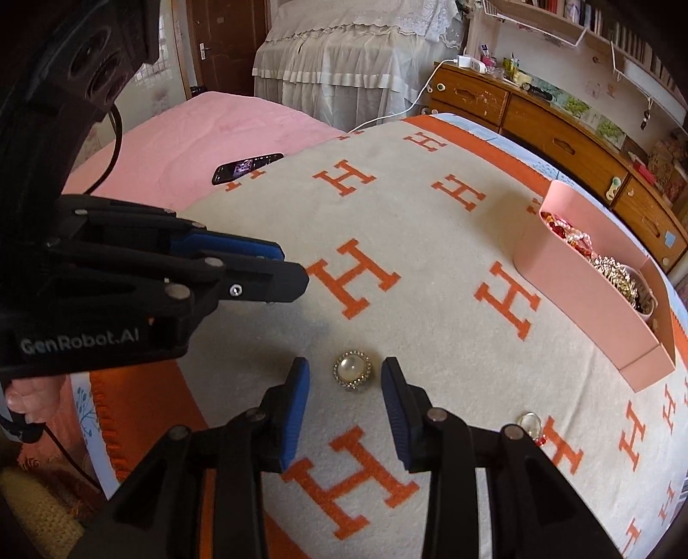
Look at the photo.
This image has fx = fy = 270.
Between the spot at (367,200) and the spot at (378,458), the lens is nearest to the spot at (378,458).
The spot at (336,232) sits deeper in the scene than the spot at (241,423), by 4.5 inches.
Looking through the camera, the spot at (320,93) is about 44.0 inches away.
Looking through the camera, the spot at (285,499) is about 3.6 inches away.
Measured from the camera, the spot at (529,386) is 4.7 inches away.
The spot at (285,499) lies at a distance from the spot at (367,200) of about 8.3 inches.
